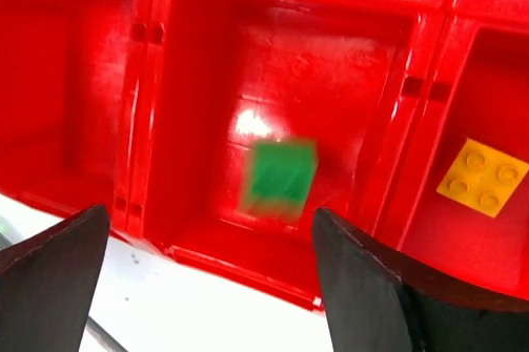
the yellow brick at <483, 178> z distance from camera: 21 centimetres.
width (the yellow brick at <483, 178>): 3 centimetres.
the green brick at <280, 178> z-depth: 22 centimetres.
